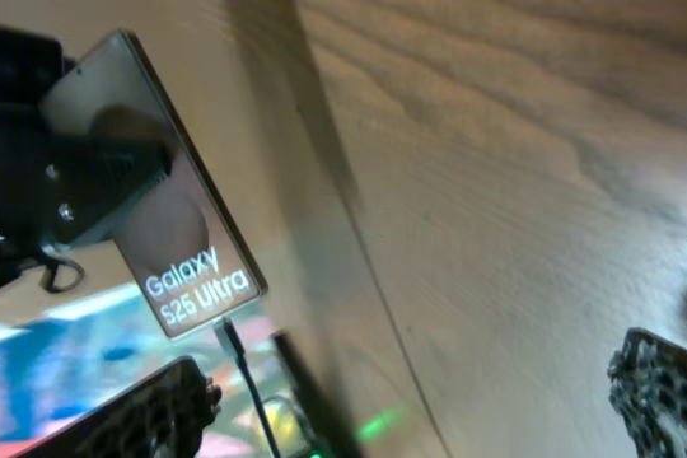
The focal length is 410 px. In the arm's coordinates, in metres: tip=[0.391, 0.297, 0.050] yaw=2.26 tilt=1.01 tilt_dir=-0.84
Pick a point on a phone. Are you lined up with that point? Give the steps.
Phone: pixel (176, 235)
Spot straight below the gripper: (566, 297)
Error right in the image ≈ -0.177 m
Error up in the image ≈ -0.033 m (as if seen from straight overhead; perspective puts the point's pixel above the landing spot)
Image right, in the arm's axes = (cos(yaw), sin(yaw)) = (cos(2.26), sin(2.26)) = (-0.636, 0.772)
Image up, in the arm's axes = (-sin(yaw), cos(yaw)) = (-0.772, -0.636)
Move = error right × image right + error up × image up = -0.177 × (-0.636, 0.772) + (-0.033) × (-0.772, -0.636) = (0.138, -0.116) m
Goal = tip + move = (0.391, 0.297) + (0.138, -0.116) = (0.529, 0.181) m
Distance to move = √(0.138² + (-0.116)²) = 0.180 m
Lined up (within 0.02 m)? 0.180 ≥ 0.02, so no
